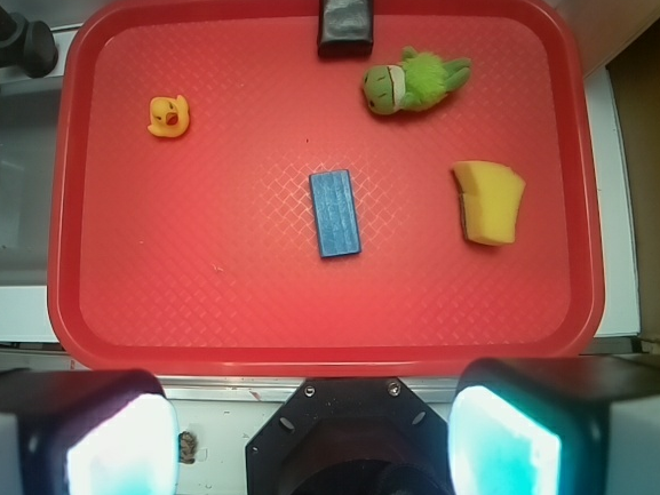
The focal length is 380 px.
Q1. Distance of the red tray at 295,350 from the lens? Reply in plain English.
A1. Around 27.0 cm.

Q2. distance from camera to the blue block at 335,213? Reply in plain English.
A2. Estimated at 27.2 cm.

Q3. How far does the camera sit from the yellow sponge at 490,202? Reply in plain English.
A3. Somewhere near 26.2 cm.

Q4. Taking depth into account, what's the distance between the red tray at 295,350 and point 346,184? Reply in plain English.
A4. The distance is about 12.5 cm.

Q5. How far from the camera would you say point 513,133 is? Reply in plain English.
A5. 30.1 cm or so.

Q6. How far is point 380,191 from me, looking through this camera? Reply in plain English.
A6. 29.1 cm or so.

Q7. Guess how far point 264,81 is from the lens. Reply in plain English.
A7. 29.5 cm from the camera.

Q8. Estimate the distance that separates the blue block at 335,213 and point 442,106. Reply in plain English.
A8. About 12.4 cm.

